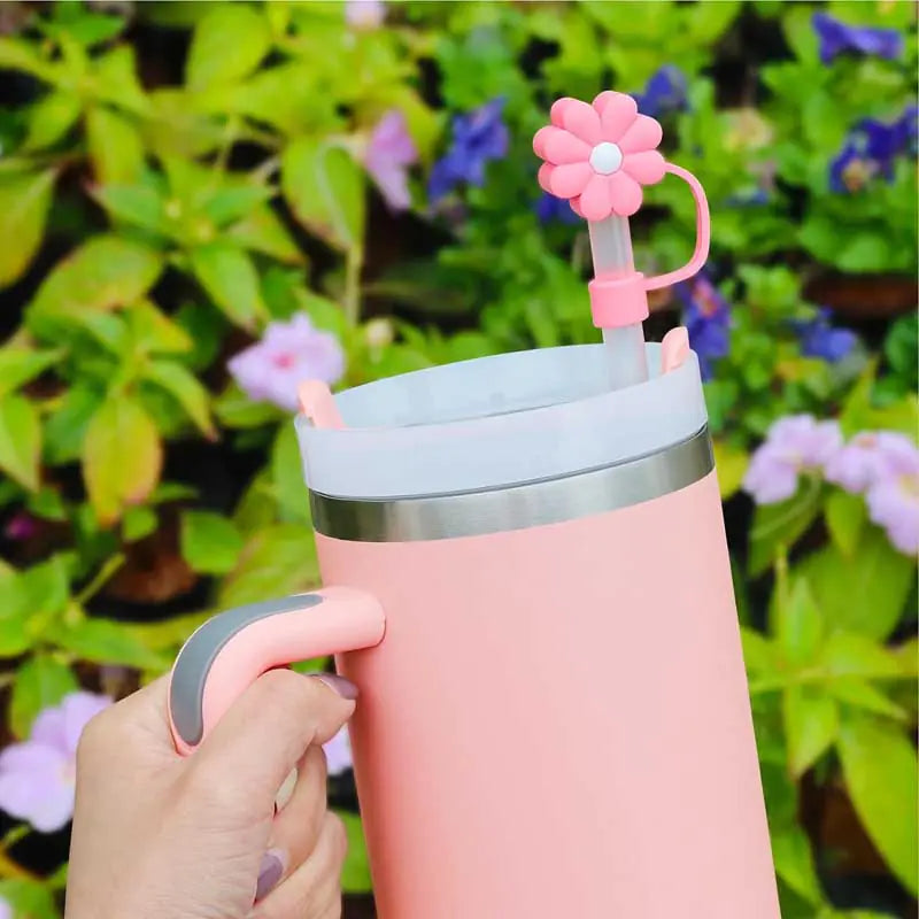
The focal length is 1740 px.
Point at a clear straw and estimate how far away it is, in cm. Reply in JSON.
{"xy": [617, 267], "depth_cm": 44.3}
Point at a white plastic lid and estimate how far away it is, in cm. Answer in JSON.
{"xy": [496, 424], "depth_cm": 41.2}
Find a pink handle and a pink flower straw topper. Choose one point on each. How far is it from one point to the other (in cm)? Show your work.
Pink handle: pixel (261, 651), depth ≈ 41.6 cm
Pink flower straw topper: pixel (600, 155), depth ≈ 43.3 cm
Gap across the image ≈ 14.7 cm
Depth gap = 43.3 - 41.6 = 1.7 cm
Total distance = sqrt(gap across the image^2 + depth gap^2) = sqrt(14.7^2 + 1.7^2) = 14.8 cm
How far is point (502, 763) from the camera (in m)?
0.423
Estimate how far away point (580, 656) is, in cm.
41.9
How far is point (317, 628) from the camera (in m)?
0.421
